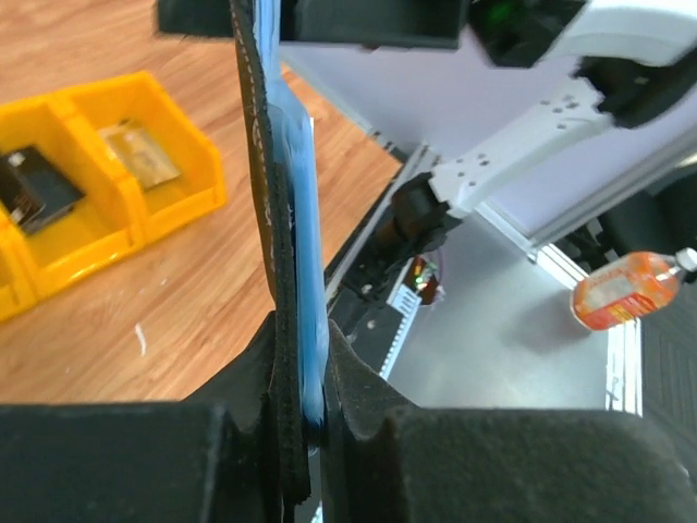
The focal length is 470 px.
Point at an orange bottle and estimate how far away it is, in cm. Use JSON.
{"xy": [627, 288], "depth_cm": 77.8}
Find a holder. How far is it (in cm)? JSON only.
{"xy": [285, 218], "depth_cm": 9.4}
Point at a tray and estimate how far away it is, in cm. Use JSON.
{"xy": [47, 286], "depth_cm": 43.2}
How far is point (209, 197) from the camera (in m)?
0.56
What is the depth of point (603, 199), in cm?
79.8
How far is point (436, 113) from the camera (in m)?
0.86
